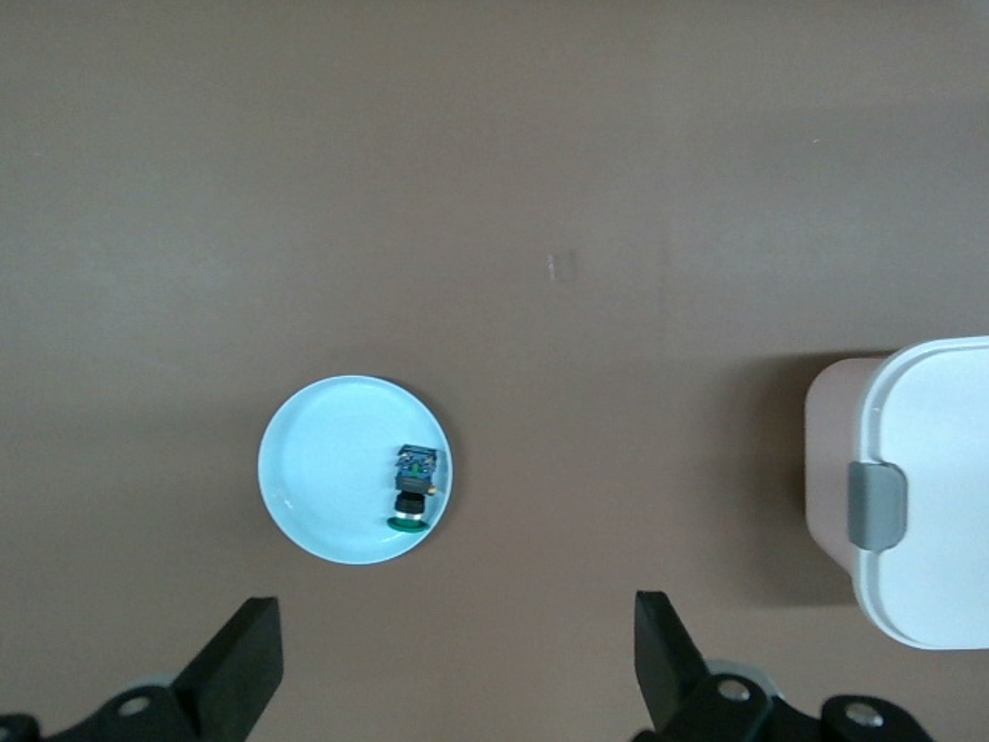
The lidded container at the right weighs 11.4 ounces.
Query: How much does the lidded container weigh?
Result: 11.4 ounces
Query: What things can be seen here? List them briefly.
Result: Plate, small electronic part, lidded container, gripper fingers
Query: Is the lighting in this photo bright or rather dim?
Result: The lighting is rather dim, with soft shadows beside the objects.
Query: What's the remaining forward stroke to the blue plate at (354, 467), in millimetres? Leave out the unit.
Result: 419
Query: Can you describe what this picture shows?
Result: Two black gripper fingers reach in over a plain brownish surface that holds a round light blue plate with a small electronic part on it and, at the right, a white lidded container with a grey latch.
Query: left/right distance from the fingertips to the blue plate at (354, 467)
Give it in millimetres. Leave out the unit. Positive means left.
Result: +132
